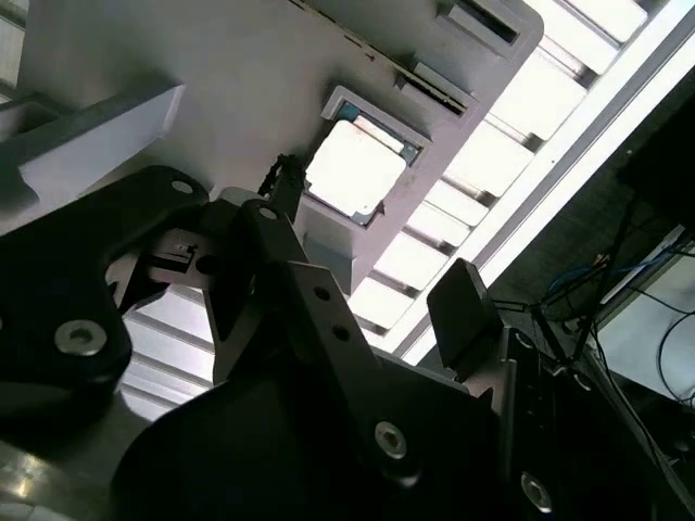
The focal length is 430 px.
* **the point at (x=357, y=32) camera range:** 20cm
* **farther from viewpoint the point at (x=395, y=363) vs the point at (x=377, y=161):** The point at (x=377, y=161)
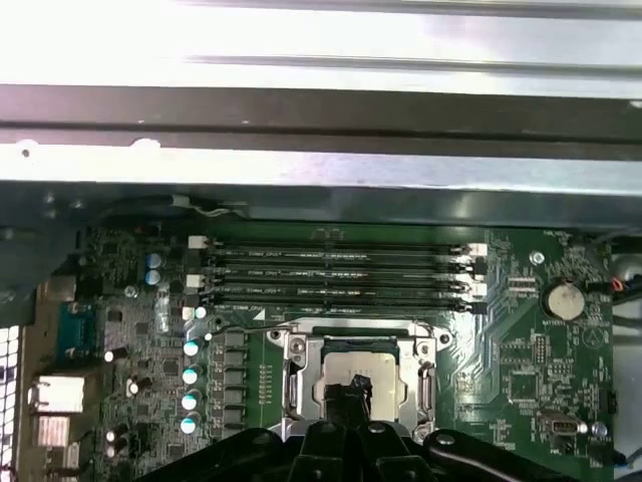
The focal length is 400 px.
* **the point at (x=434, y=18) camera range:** 25cm
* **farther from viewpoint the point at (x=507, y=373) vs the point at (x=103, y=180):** The point at (x=507, y=373)
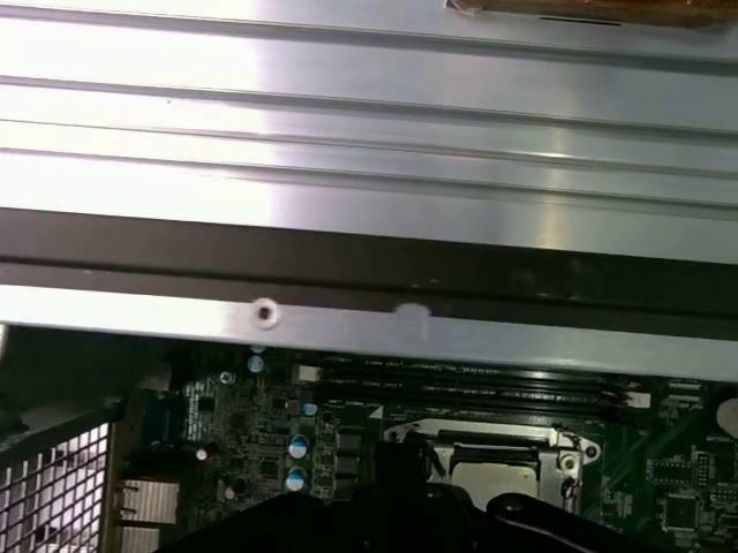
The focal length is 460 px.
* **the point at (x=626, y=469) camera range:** 22cm
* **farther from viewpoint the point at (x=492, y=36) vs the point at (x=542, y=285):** The point at (x=492, y=36)
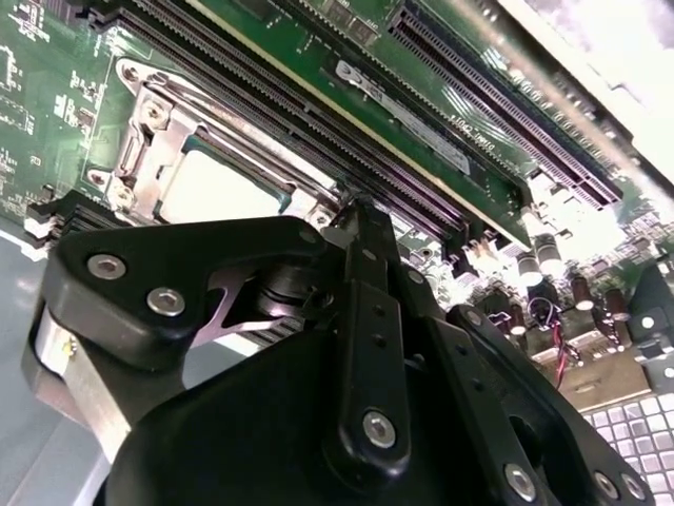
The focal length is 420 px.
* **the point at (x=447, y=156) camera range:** 12cm
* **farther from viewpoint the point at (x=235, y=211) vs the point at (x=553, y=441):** The point at (x=235, y=211)
